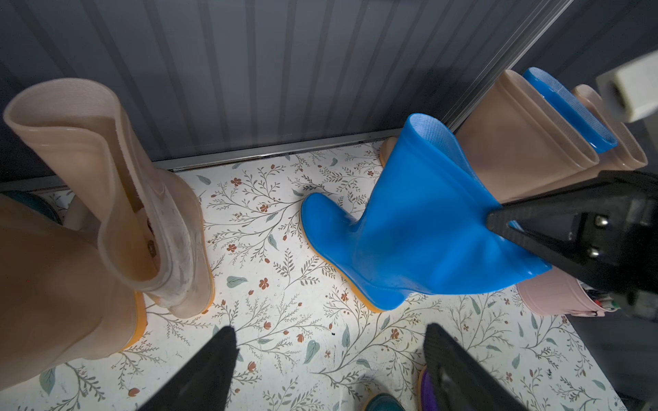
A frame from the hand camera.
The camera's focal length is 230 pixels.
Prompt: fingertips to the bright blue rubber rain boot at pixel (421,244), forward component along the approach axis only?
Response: 0.138m

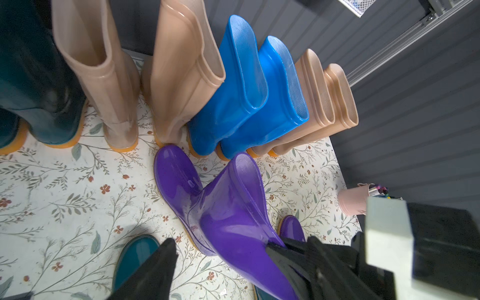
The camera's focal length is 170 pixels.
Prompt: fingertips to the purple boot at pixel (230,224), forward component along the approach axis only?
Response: 0.066m

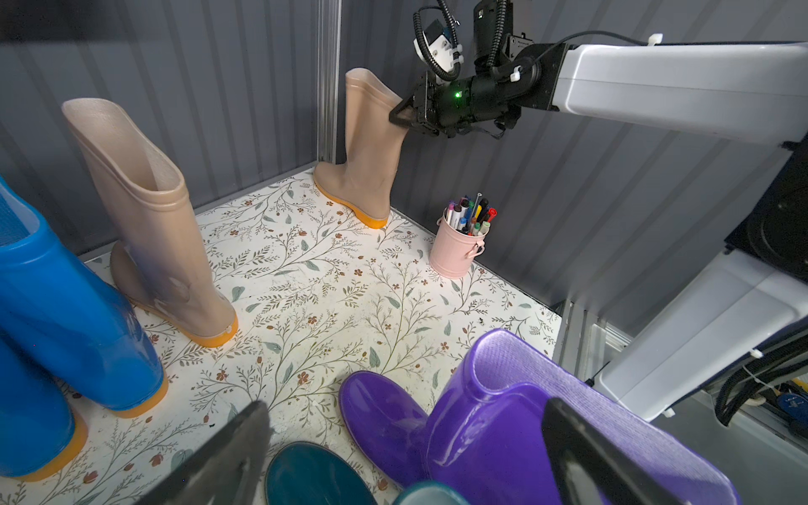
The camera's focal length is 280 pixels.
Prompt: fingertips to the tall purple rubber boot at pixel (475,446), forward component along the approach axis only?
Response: 0.069m

